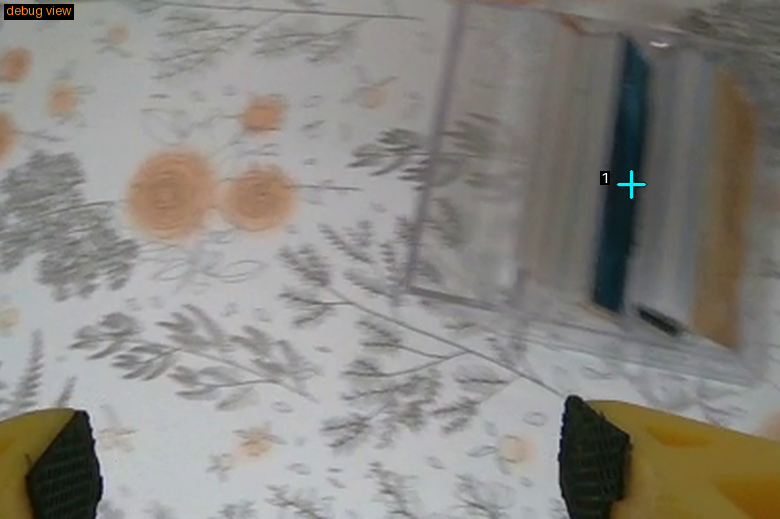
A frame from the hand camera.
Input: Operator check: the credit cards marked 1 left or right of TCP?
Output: Right
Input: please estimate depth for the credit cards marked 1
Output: About 225 millimeters
